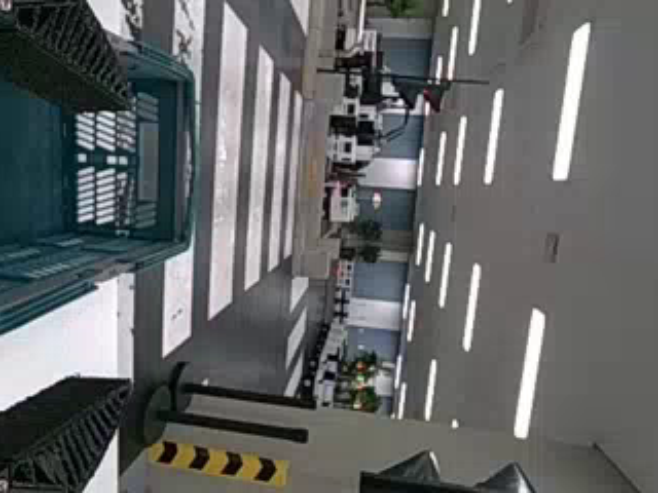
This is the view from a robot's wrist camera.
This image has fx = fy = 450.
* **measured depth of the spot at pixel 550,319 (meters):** 3.86
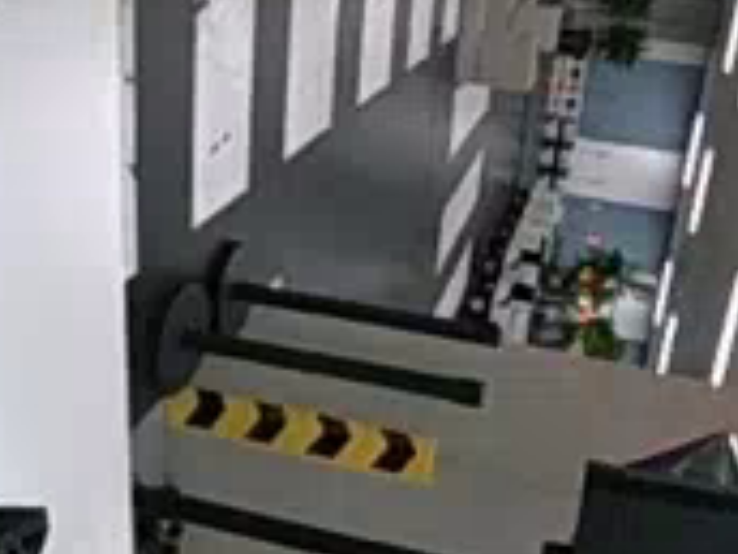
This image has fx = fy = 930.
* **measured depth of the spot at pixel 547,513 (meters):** 2.58
